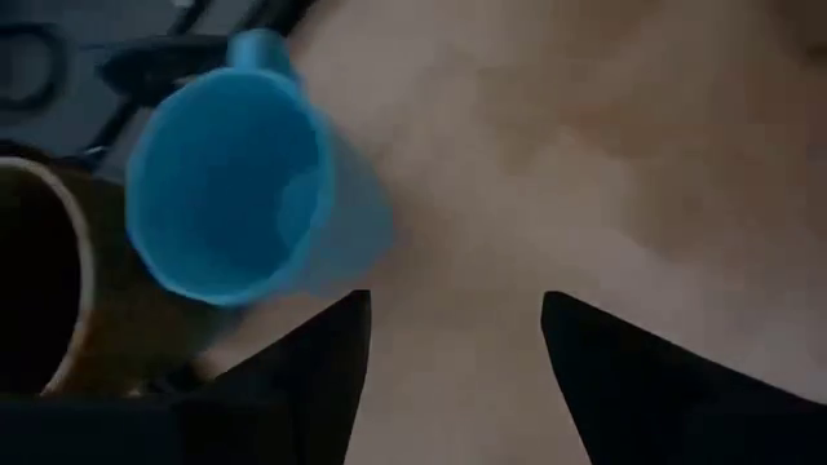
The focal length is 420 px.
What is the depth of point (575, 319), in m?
0.09
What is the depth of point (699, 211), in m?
0.20
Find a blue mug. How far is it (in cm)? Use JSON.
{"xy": [260, 208], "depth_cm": 22.9}
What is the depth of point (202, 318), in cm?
20.3
